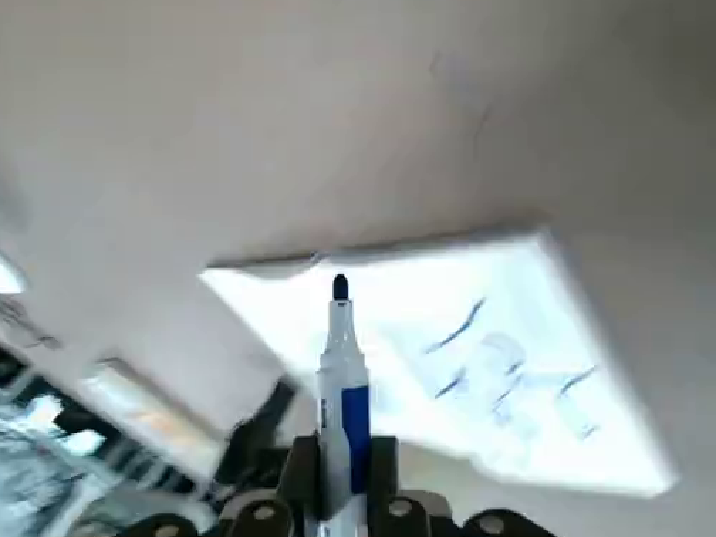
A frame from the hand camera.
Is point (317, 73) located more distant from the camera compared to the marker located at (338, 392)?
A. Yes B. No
A
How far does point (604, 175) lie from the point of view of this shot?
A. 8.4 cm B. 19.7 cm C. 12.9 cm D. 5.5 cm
B
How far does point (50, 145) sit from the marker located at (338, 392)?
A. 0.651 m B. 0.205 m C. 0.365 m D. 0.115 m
C
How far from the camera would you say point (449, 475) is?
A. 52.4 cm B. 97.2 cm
A
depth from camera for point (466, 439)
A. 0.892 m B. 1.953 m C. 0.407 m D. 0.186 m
C
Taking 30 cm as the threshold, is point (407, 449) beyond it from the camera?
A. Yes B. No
A
